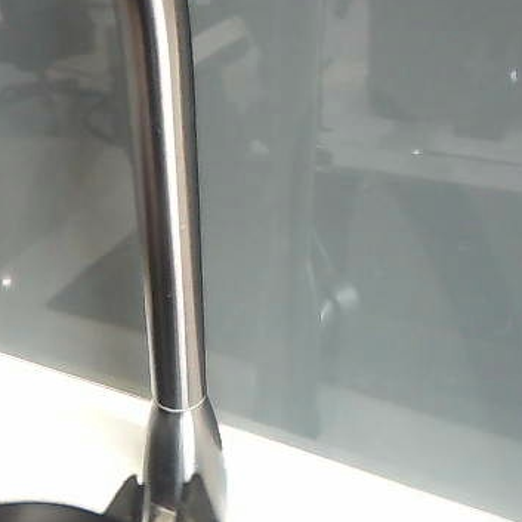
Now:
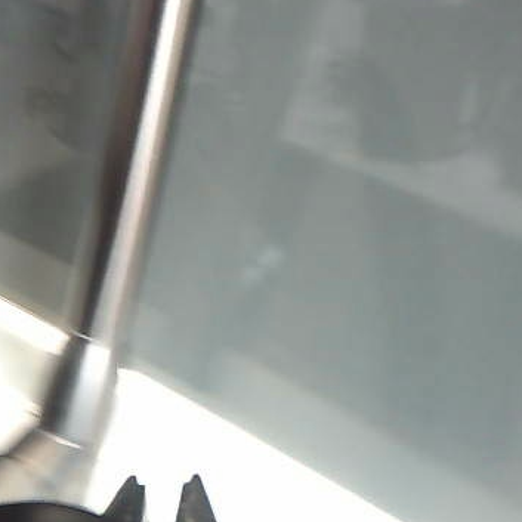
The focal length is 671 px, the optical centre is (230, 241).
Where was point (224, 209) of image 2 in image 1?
[288, 246]
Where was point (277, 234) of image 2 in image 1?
[347, 260]
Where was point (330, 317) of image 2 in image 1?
[422, 334]
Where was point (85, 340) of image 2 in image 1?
[175, 404]
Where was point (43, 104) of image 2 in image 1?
[97, 185]
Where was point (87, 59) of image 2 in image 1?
[129, 133]
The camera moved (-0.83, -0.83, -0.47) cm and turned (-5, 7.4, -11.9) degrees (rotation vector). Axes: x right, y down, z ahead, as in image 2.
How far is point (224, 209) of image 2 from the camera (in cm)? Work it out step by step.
Match in image 1: (288, 246)
Lens distortion: small
Corrected for the turn = (288, 246) rotated by (5, -7.4, 11.9) degrees = (206, 191)
Disparity in x = 206 − 224 = -18 px
Pixels from centre = 206 − 230 = -24 px
Depth = (focal length × move right − pixels from centre × move ahead) / disparity = (671 × (-0.83) − (-24) × (-0.47)) / (-18) = (-556.93 − 11.28) / (-18) = -568.21 / (-18) = 31.6 cm
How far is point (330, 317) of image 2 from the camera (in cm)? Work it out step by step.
Match in image 1: (422, 334)
Lens distortion: small
Corrected for the turn = (422, 334) rotated by (5, -7.4, 11.9) degrees = (314, 301)
Disparity in x = 314 − 330 = -16 px
Pixels from centre = 314 − 230 = 84 px
Depth = (focal length × move right − pixels from centre × move ahead) / disparity = (671 × (-0.83) − 84 × (-0.47)) / (-16) = (-556.93 − (-39.48)) / (-16) = -517.45 / (-16) = 32.3 cm
